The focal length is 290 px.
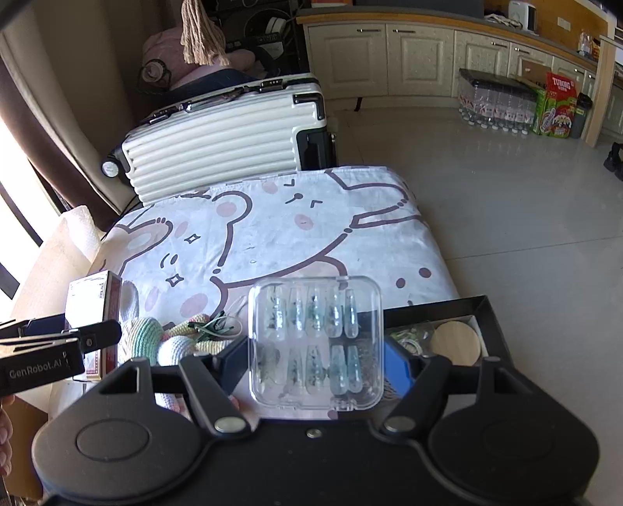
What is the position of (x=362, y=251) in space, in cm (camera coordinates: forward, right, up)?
(42.2, 6.9, 3.0)

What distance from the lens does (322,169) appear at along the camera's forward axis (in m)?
0.559

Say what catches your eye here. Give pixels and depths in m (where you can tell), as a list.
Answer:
- crocheted toy (171,338)
- open black box (483,311): 0.300 m
- round wooden disc (455,343): 0.304 m
- card box (93,311)

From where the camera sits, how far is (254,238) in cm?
45.7

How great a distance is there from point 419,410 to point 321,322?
74mm

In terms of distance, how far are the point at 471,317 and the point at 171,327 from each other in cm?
39.6

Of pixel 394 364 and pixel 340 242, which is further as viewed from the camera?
pixel 340 242

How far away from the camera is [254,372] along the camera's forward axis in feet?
0.403

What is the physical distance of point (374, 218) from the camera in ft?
1.528

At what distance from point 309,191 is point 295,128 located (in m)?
0.132

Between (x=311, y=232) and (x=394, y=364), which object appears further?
(x=311, y=232)

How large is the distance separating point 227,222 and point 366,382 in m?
0.430

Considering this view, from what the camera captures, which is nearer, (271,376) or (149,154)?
(271,376)

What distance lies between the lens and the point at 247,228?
0.474m

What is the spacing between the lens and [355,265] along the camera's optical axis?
16.02 inches

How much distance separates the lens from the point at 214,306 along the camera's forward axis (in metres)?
0.377

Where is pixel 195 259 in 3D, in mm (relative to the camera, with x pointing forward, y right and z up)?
(435, -193, 20)

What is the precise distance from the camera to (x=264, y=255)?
43.2 centimetres
